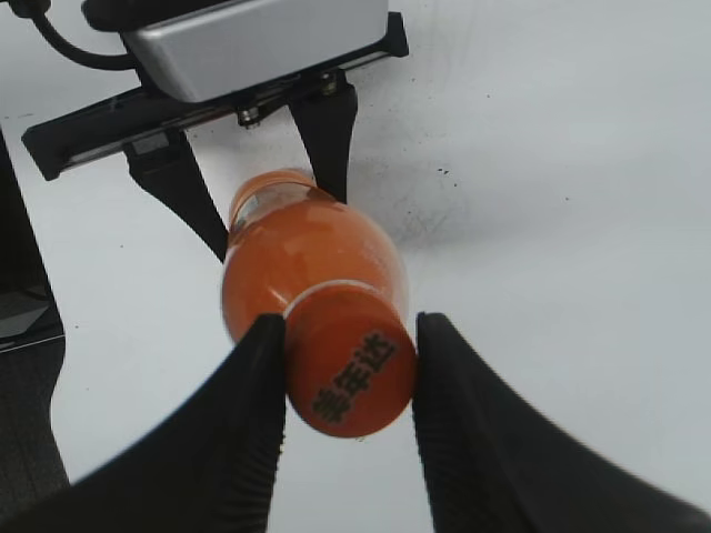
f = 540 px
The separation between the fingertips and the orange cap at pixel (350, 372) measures 1.4 cm.
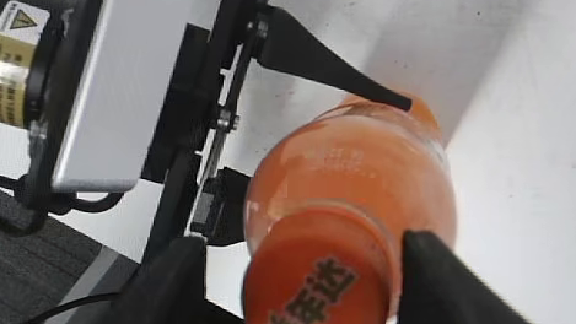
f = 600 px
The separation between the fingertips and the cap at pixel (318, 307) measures 1.1 cm.
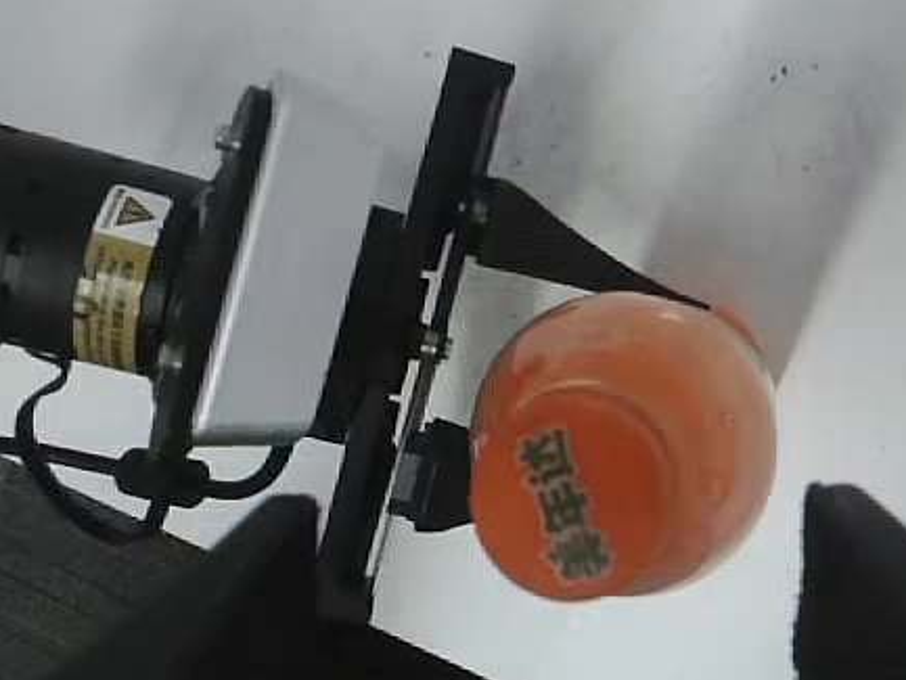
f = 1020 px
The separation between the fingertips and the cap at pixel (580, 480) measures 2.6 cm.
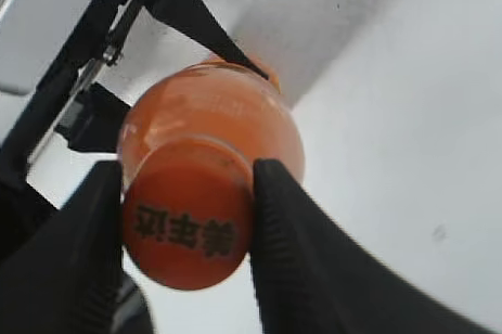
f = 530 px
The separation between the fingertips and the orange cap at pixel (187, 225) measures 0.8 cm.
